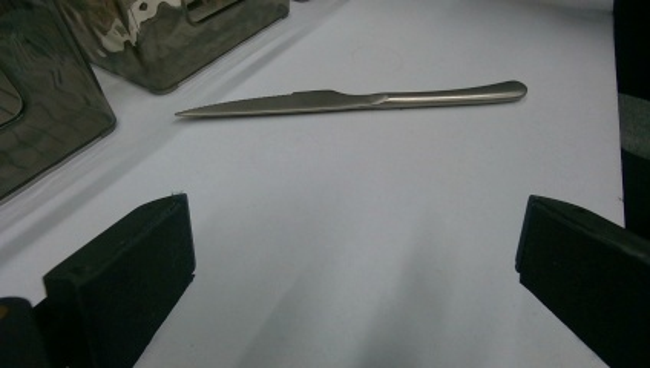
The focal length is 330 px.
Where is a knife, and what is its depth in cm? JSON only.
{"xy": [311, 101], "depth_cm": 21.4}
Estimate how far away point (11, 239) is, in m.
0.14
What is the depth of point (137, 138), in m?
0.19
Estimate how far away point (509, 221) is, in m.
0.17
